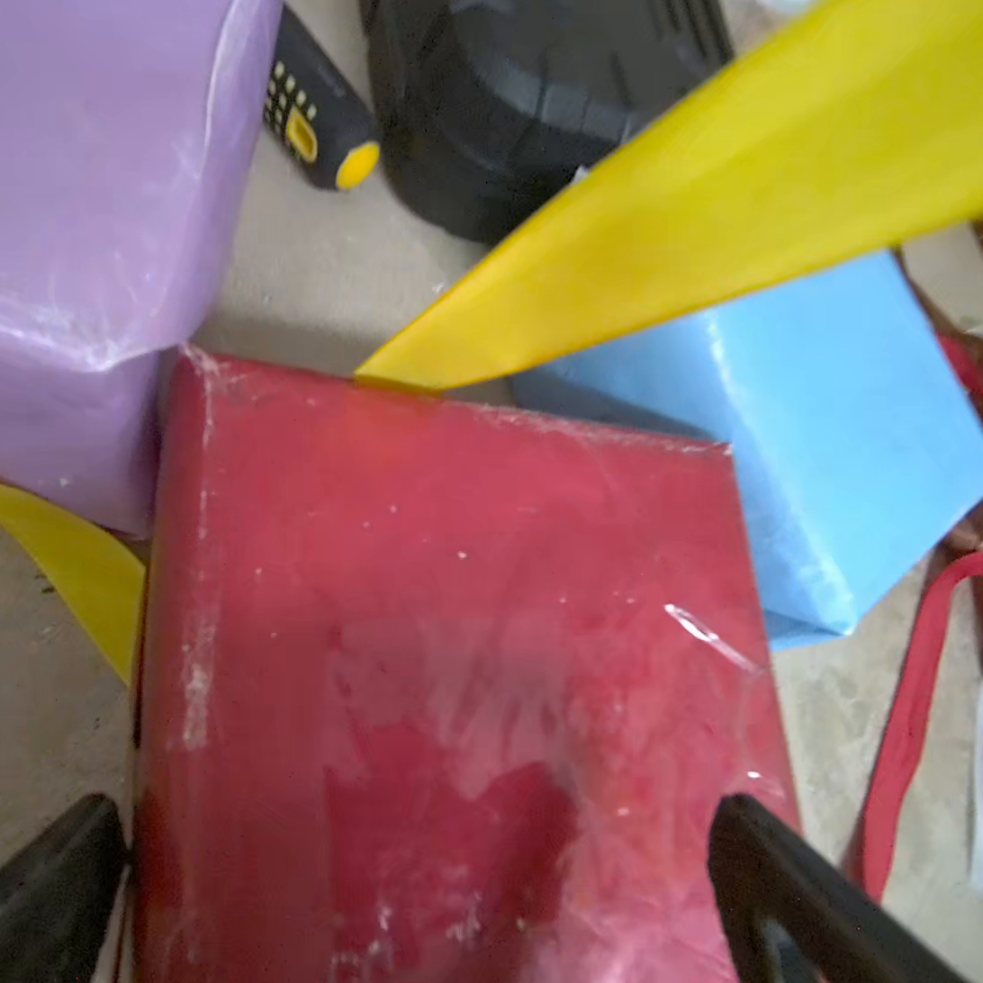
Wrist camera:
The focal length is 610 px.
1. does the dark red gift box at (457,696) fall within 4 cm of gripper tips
Yep.
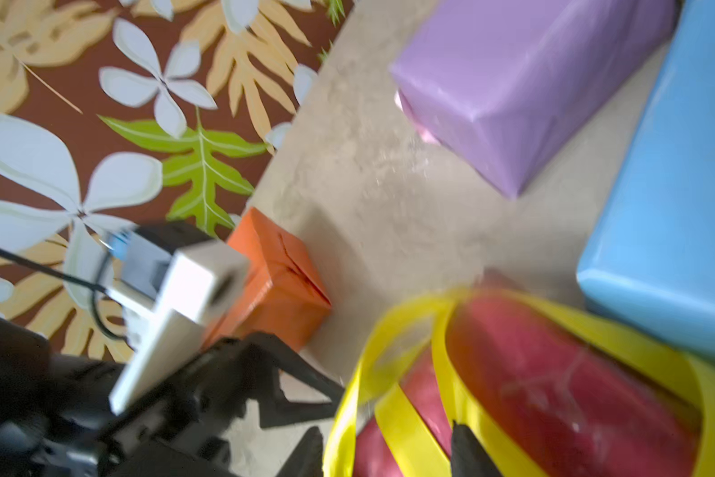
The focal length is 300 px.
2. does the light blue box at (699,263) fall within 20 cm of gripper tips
Yep.
